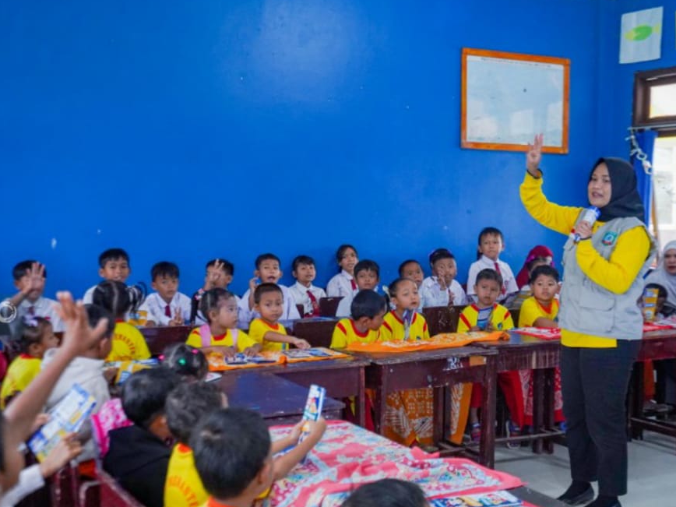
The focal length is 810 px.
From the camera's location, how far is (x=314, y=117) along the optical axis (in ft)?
20.2

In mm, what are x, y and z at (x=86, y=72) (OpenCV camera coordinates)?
(-1652, -1194, 5378)

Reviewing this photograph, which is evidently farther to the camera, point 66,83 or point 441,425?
point 66,83

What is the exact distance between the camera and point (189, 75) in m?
5.70

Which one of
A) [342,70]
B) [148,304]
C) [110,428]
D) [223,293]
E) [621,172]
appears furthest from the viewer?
[342,70]

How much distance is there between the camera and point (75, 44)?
534 cm

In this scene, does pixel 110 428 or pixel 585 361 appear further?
pixel 585 361

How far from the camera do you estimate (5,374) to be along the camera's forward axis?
3253 millimetres

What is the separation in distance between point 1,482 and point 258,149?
15.7 ft

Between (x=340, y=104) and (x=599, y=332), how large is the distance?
3.49 meters

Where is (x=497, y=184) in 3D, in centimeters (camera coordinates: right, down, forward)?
(135, -58, 687)

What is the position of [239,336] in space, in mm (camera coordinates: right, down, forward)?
(-488, 413, 4030)

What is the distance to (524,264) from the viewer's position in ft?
22.5

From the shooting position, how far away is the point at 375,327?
4.44m

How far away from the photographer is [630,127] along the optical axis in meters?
6.90

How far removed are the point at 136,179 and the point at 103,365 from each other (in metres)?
2.53

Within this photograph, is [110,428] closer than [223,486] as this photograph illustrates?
No

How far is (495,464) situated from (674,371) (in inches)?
66.9

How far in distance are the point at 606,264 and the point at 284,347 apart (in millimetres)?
1769

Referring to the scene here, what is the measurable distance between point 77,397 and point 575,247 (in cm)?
209

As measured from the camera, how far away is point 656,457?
4.66 meters

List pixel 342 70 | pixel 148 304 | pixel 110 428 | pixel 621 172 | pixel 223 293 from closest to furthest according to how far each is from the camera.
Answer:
pixel 110 428 → pixel 621 172 → pixel 223 293 → pixel 148 304 → pixel 342 70

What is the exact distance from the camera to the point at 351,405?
3.91 meters
